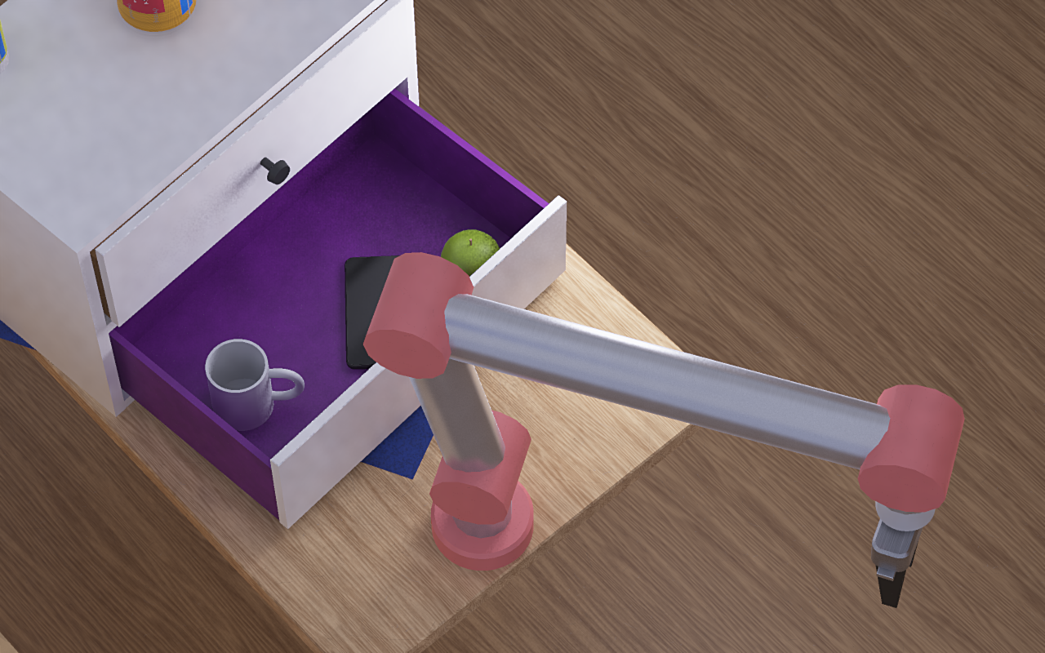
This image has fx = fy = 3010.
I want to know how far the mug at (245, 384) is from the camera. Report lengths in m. 3.29
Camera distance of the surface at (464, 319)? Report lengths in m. 2.85
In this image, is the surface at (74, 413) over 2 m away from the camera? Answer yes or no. yes
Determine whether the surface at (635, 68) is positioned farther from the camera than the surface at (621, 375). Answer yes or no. yes
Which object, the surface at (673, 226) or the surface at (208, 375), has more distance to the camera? surface at (673, 226)
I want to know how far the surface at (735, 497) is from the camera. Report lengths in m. 3.94
